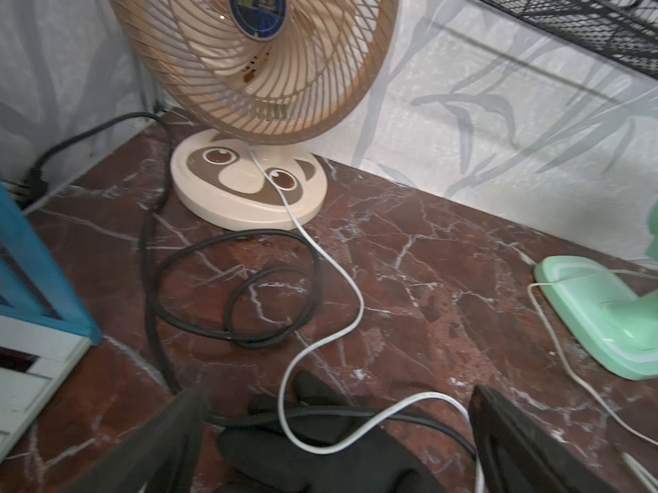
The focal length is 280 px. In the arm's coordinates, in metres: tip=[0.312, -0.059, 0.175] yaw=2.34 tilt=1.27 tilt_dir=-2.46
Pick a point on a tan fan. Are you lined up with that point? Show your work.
Tan fan: at (269, 67)
Where the gripper would land if lowered vertically: (277, 474)
Error right in the image ≈ -0.069 m
Error up in the image ≈ 0.258 m
Image right, in the arm's axes = (cos(yaw), sin(yaw)) = (cos(2.34), sin(2.34)) = (-0.696, 0.718)
Image up, in the arm's axes = (-sin(yaw), cos(yaw)) = (-0.718, -0.696)
Move = error right × image right + error up × image up = -0.069 × (-0.696, 0.718) + 0.258 × (-0.718, -0.696) = (-0.137, -0.229) m
Target = tip + move = (0.312, -0.059) + (-0.137, -0.229) = (0.175, -0.288) m
Length of the move = √((-0.137)² + (-0.229)²) = 0.267 m
Lined up (within 0.02 m)? 0.267 ≥ 0.02, so no
